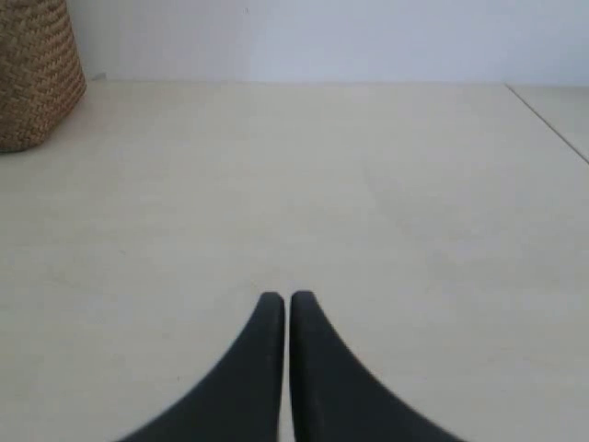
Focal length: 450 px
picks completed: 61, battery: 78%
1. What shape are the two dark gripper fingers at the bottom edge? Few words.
tapered, narrowing toward the tips
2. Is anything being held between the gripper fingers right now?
No, there's nothing between the fingers.
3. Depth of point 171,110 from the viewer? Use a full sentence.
From where the picture was taken, point 171,110 is about 580 mm away.
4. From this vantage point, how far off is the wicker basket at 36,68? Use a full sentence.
In camera coordinates, the wicker basket at 36,68 has a depth of 469 mm.
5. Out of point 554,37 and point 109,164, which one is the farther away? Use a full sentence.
Between point 554,37 and point 109,164, the greater distance from the camera belongs to point 554,37.
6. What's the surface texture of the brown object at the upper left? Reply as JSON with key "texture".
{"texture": "woven"}
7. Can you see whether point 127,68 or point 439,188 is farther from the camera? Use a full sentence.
Out of point 127,68 and point 439,188, the one further from the camera is point 127,68.
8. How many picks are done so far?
61 picks are done so far.
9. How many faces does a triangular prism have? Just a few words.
five faces
